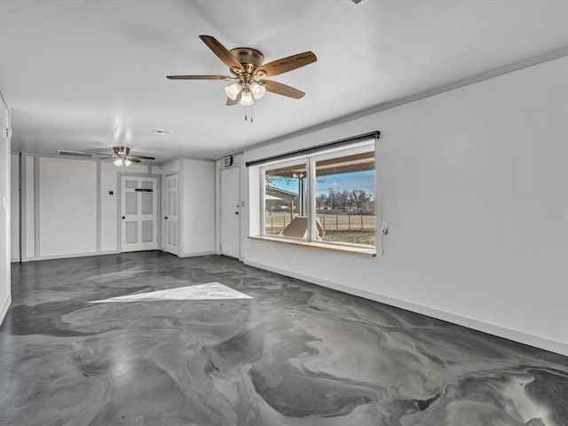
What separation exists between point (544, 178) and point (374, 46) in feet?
5.74

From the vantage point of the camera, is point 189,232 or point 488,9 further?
point 189,232

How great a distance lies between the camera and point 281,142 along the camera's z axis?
564 centimetres

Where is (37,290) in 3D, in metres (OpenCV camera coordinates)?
(-3.47, 1.09, 4.59)

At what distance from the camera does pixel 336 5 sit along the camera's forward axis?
78.2 inches

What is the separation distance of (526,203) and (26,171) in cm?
877

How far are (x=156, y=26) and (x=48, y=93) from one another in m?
2.05

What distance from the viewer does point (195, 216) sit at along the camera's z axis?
7828 millimetres

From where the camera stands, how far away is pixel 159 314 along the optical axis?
11.7ft

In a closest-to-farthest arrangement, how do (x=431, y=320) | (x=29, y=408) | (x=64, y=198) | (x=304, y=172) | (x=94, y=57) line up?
(x=29, y=408) → (x=94, y=57) → (x=431, y=320) → (x=304, y=172) → (x=64, y=198)

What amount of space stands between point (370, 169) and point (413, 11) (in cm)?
247

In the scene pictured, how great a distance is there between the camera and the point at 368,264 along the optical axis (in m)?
4.13

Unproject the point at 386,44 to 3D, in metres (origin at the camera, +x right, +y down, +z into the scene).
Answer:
(0.77, -1.26, 2.44)

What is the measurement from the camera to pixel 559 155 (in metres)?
2.57

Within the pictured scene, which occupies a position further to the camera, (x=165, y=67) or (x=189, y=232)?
(x=189, y=232)

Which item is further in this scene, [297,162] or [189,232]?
[189,232]

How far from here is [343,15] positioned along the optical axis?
2082 millimetres

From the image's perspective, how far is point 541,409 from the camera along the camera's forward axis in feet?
6.27

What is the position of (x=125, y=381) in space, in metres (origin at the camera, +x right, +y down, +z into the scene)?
(-1.08, 1.14, 2.21)

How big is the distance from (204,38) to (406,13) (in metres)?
1.28

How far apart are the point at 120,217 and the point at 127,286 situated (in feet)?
12.9

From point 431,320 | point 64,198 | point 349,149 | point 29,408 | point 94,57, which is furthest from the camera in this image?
point 64,198

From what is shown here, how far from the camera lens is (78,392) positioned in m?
2.07
